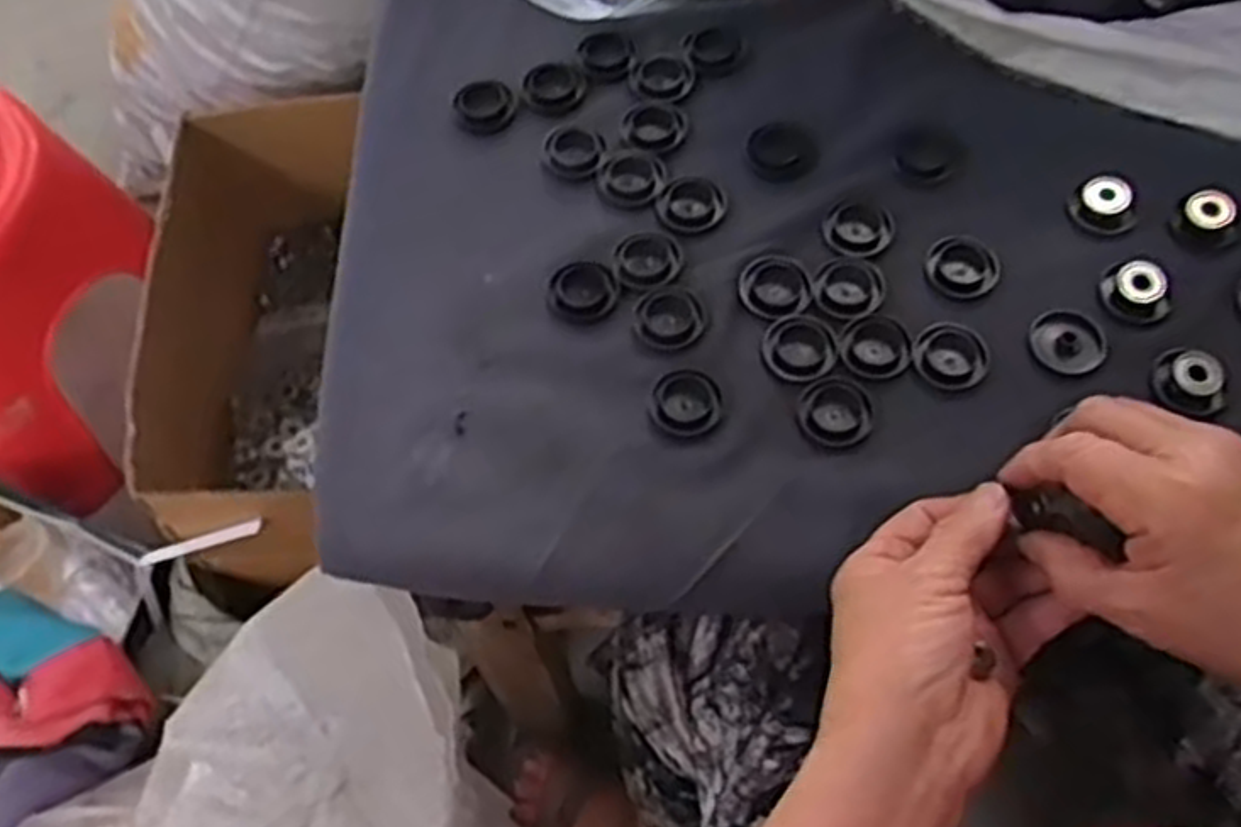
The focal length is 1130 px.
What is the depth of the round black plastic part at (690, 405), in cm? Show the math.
Edges: (650, 406), (722, 406)
Physical size ≈ 3.2 cm
Apparent size = 722 − 650 = 72 px
Depth = focal length × physical size / apparent size = 1130 × 3.2 / 72 = 50.2 cm
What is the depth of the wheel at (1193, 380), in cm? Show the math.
Edges: (1149, 383), (1227, 383)
Physical size ≈ 3.5 cm
Apparent size = 1227 − 1149 = 78 px
Depth = focal length × physical size / apparent size = 1130 × 3.5 / 78 = 50.7 cm
